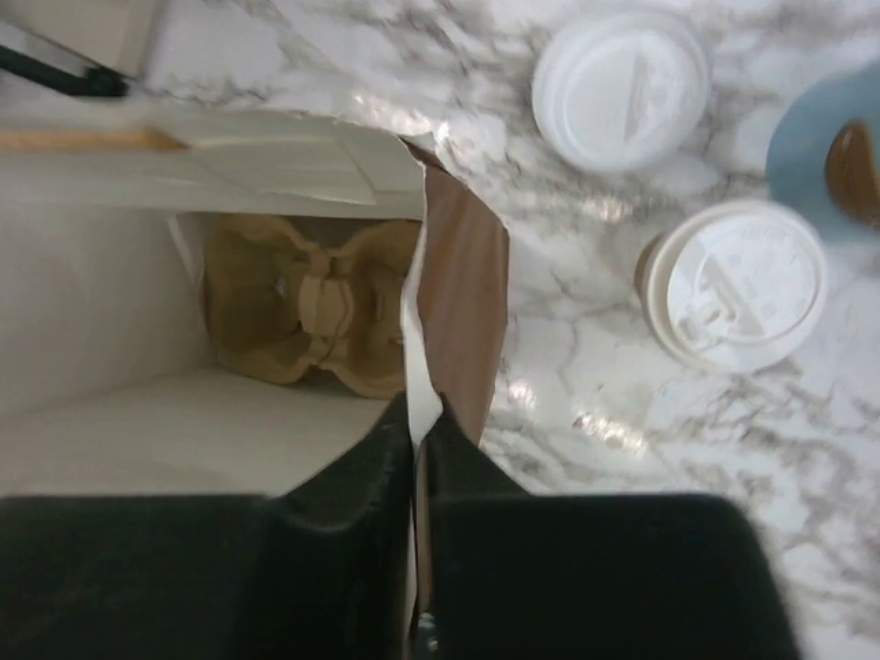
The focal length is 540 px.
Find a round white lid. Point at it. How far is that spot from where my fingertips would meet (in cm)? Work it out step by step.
Where the fingertips would meet: pixel (421, 404), depth: about 14.9 cm
Round white lid: pixel (622, 83), depth: about 31.0 cm
Ahead = object depth - fingertip depth = 31.0 - 14.9 = 16.1 cm
Right of the fingertips: about 10.9 cm
Down from the fingertips: about -16.4 cm
Total distance = sqrt(ahead^2 + right^2 + down^2) = sqrt(16.1^2 + 10.9^2 + (-16.4)^2) = 25.4 cm
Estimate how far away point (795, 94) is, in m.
0.334
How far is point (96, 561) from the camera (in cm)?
3.2
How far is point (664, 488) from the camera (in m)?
0.395
